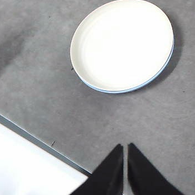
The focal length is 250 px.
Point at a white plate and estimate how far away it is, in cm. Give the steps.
Pixel: (121, 43)
Edges: (70, 46), (174, 46)
Apparent size = 174 - 70 = 104 px
True size ≈ 20.9 cm
Distance = focal length · true size / apparent size = 250 · 20.9 / 104 = 50.2 cm
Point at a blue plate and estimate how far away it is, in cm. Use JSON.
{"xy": [164, 66], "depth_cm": 43.8}
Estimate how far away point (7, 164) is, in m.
0.464
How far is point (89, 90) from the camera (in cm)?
49.0
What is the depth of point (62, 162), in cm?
43.7
